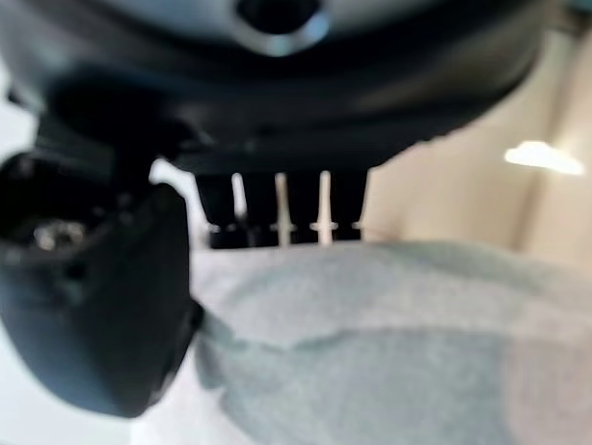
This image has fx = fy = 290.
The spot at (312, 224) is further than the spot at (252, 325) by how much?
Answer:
About 21 millimeters
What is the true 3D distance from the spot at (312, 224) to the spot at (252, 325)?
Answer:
About 50 millimeters
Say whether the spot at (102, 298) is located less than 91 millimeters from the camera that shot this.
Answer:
Yes
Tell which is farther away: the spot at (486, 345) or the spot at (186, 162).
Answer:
The spot at (486, 345)
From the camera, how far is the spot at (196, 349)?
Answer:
About 108 millimeters
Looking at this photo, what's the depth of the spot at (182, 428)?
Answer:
About 115 millimeters
